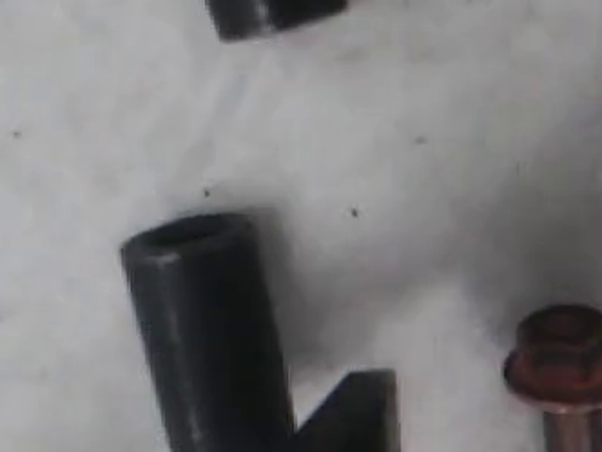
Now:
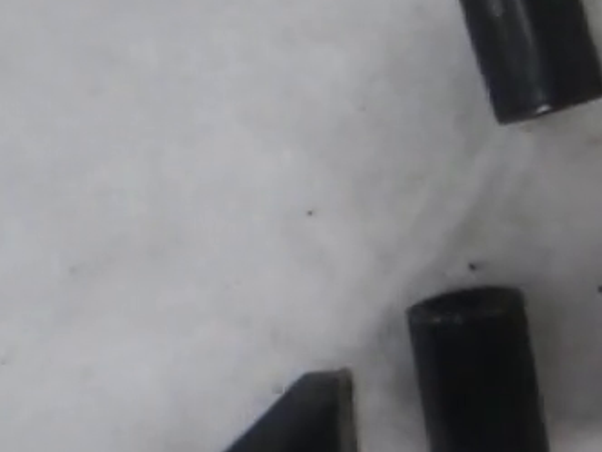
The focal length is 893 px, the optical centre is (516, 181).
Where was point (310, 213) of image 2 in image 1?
[19, 132]
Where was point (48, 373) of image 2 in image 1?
out of view
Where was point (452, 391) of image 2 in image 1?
[173, 332]
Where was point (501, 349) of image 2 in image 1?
[227, 288]
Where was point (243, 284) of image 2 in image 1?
out of view
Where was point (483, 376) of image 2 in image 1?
[206, 317]
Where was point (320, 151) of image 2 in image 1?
[22, 64]
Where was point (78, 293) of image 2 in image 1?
out of view
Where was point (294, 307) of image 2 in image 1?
[10, 234]
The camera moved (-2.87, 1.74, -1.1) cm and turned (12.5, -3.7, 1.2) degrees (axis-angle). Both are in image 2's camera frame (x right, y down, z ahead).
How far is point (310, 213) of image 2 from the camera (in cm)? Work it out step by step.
Same point in image 1: (19, 132)
Lens distortion: too large to triangulate
Depth ≈ 13.9 cm
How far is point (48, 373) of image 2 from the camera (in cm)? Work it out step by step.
Same point in image 1: out of view, so can't triangulate
Depth ≈ 13.5 cm
